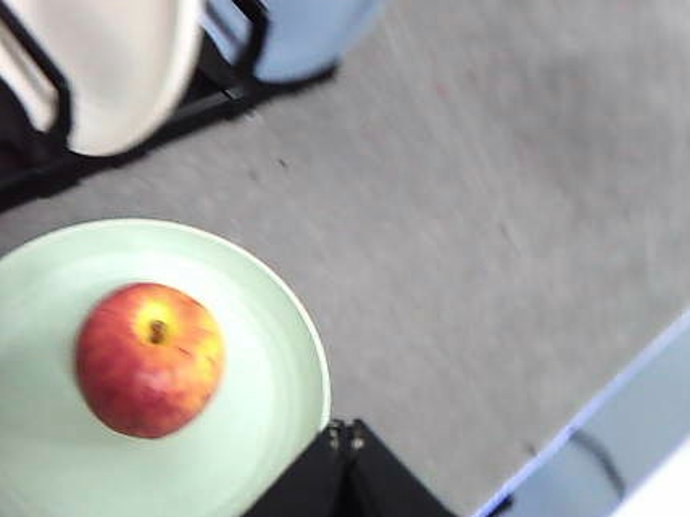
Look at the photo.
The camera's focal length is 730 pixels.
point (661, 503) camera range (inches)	17.5
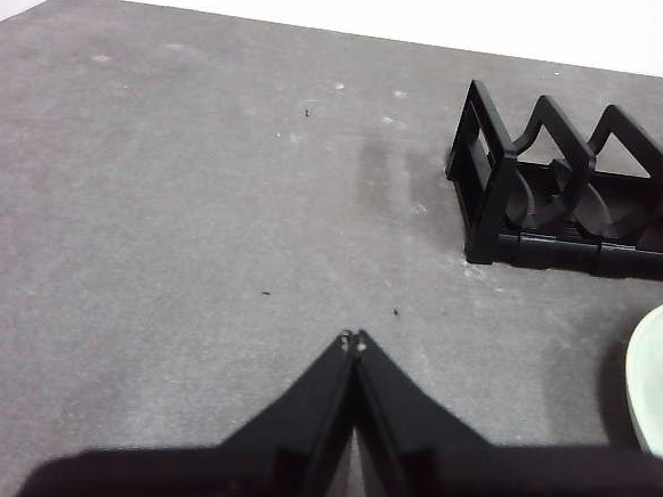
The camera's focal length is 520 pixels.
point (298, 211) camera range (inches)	13.8
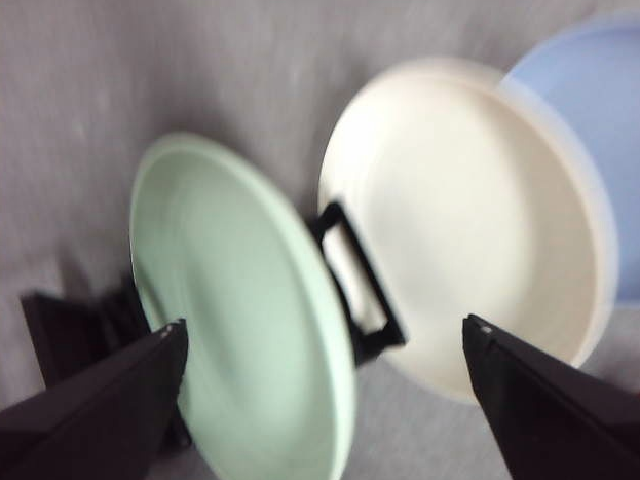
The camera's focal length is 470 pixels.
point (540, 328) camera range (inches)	9.9
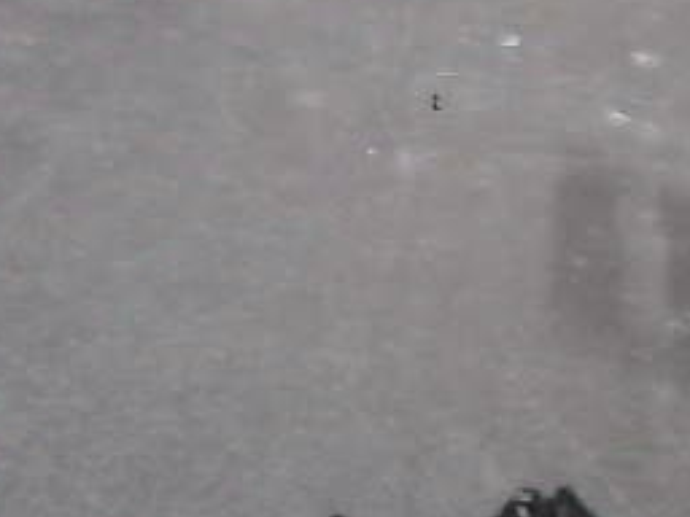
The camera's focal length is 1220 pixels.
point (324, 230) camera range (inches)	16.1
